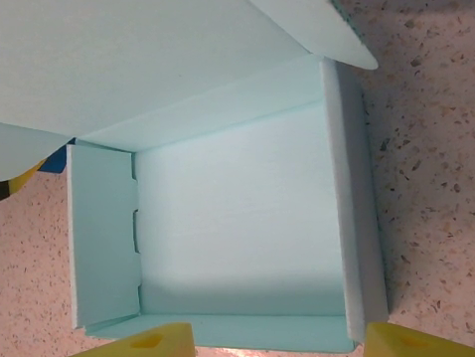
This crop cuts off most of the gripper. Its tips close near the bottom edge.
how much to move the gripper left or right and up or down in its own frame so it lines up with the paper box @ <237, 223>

20mm to the left and 29mm down

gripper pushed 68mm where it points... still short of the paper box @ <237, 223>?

yes

